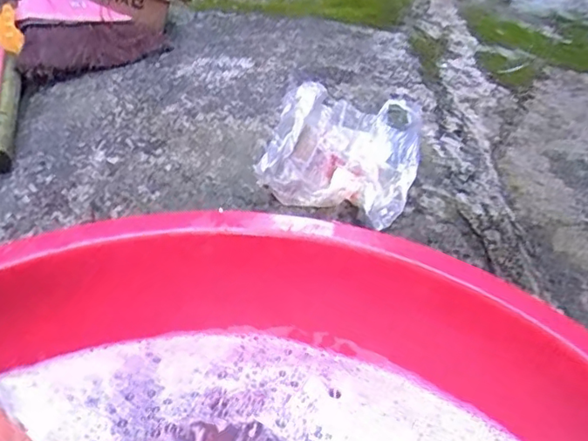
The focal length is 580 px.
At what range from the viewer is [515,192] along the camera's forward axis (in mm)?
1086

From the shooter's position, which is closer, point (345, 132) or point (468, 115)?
point (345, 132)

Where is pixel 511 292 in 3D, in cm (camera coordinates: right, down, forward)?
(18.3, 6.1, 48.8)

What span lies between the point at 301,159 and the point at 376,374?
443 mm

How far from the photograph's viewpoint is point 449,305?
517mm

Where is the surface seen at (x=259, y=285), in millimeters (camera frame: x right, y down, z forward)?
(-34, 64, 568)

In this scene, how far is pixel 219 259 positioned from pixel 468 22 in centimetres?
145.9

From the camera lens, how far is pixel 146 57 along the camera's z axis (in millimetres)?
1229

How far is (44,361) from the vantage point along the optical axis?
20.47 inches

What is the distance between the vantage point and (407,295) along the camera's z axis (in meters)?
0.54

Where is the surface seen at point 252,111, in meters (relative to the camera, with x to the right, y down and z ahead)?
(-0.079, -0.209, 1.106)

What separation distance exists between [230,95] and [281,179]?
0.34 metres

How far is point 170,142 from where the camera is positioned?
3.234ft

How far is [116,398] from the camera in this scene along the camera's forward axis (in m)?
0.51

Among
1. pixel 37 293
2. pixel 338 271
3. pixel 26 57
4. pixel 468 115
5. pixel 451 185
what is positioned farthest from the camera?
pixel 468 115

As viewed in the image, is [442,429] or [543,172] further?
[543,172]

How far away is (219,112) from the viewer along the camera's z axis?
1.08 metres

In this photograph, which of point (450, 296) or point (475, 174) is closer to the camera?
point (450, 296)

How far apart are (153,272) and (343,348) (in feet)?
0.65

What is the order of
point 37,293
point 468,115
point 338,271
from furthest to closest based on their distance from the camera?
point 468,115 > point 338,271 > point 37,293

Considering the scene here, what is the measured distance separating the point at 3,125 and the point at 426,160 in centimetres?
69.5

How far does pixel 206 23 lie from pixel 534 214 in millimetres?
930

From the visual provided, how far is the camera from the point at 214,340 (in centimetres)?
57.5
